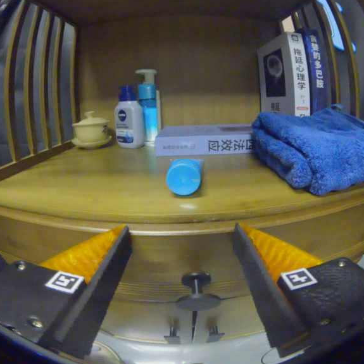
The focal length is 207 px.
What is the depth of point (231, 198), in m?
0.178
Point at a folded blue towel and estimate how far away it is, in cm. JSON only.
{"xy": [324, 151], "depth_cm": 15.4}
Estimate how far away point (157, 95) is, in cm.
42.3
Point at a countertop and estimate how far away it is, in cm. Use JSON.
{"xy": [90, 188], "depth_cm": 20.7}
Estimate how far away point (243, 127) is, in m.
0.426
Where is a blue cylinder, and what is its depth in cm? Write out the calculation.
Location: (184, 176)
Opposite edges: (166, 177), (201, 177)
Size in pixels = 201 − 166 = 35 px
Real size ≈ 3.1 cm
Distance = focal length × real size ÷ size in pixels = 207 × 3.1 ÷ 35 = 18.3 cm
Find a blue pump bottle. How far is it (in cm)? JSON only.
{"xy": [148, 104], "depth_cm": 40.1}
